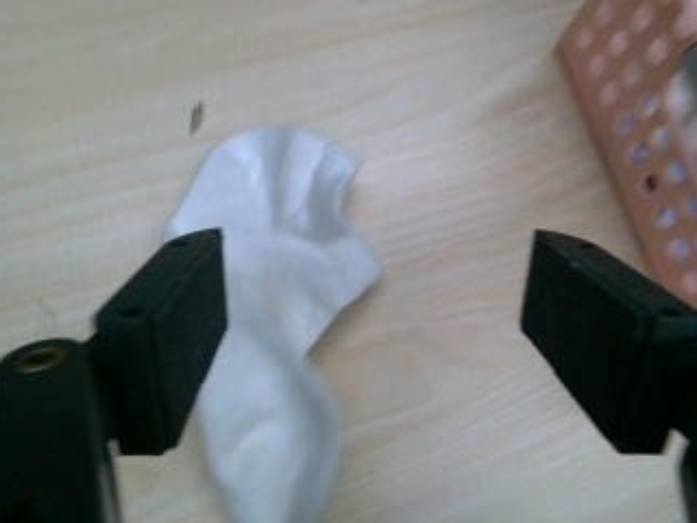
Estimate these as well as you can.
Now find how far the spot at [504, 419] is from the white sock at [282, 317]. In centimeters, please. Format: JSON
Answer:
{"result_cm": 10.5}
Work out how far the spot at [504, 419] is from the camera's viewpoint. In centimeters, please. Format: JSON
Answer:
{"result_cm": 20.2}
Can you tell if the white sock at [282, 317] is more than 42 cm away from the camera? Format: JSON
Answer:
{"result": false}
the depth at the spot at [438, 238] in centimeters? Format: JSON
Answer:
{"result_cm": 21.6}
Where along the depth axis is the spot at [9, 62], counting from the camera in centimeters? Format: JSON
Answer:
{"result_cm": 21.5}
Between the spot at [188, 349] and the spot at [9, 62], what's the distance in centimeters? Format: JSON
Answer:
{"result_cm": 21.3}
